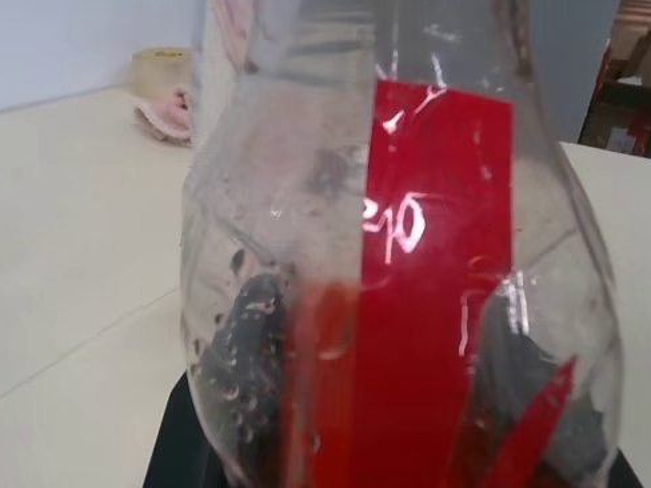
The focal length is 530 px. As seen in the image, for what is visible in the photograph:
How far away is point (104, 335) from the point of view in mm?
274

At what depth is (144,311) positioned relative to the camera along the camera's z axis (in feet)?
0.96

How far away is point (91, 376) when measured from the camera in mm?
248

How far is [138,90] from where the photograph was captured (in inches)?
25.57

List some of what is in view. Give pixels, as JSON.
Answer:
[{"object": "bottle", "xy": [400, 259]}]

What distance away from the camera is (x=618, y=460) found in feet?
0.23

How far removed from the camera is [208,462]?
0.06 metres
